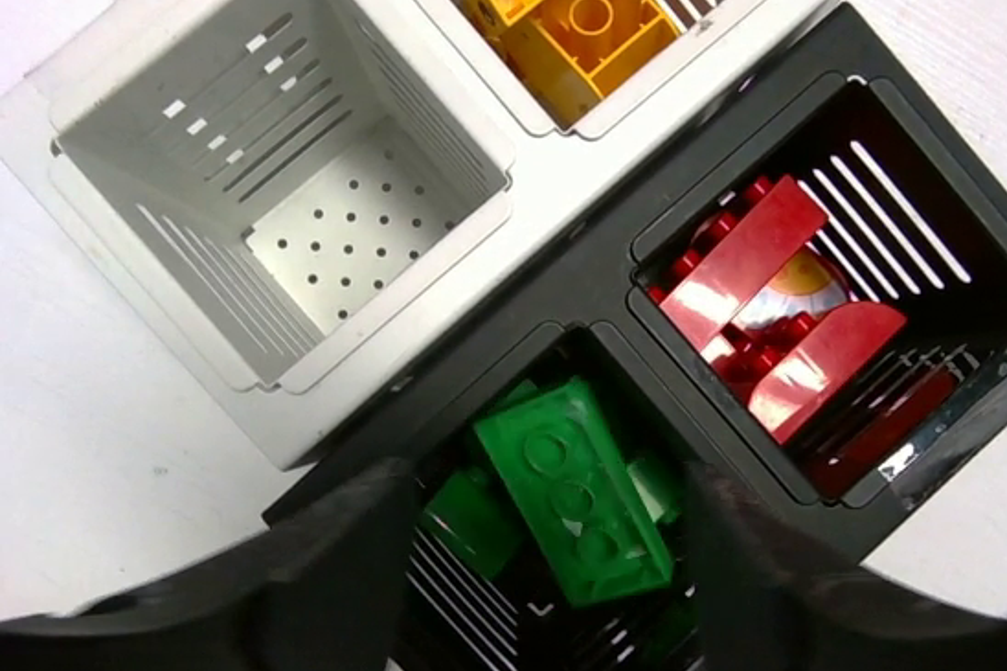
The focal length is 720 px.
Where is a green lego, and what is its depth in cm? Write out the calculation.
Position in the image: (554, 453)
Edges: (529, 402), (622, 596)
Size in pixels = sqrt((622 - 529)**2 + (596 - 402)**2) = 215 px
True size ~ 5.7 cm
Distance = focal length * true size / size in pixels = 720 * 5.7 / 215 = 19.1 cm
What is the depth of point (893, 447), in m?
0.18
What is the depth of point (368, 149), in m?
0.27
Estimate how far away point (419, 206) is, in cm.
27.1
